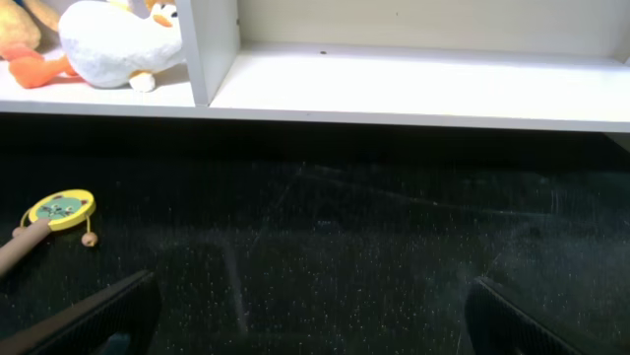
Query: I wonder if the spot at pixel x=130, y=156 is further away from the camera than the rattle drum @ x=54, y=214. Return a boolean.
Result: true
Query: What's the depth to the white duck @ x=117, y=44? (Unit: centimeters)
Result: 28.1 cm
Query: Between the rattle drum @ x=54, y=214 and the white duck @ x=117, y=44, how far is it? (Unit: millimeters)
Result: 161 mm
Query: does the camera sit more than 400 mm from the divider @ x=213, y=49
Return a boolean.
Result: false
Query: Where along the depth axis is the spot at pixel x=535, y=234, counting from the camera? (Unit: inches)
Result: 12.0 in
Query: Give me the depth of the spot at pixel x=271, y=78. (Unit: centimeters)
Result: 34.7 cm
